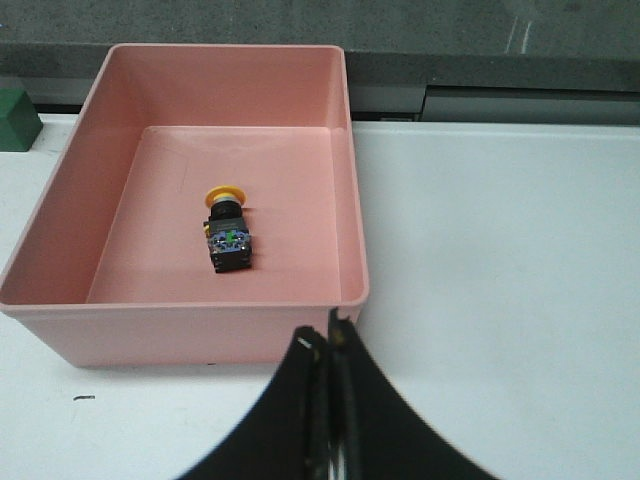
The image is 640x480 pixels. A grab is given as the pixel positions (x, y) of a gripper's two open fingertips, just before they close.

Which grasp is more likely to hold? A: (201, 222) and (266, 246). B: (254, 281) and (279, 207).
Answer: A

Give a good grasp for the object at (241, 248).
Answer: [[196, 241], [259, 232]]

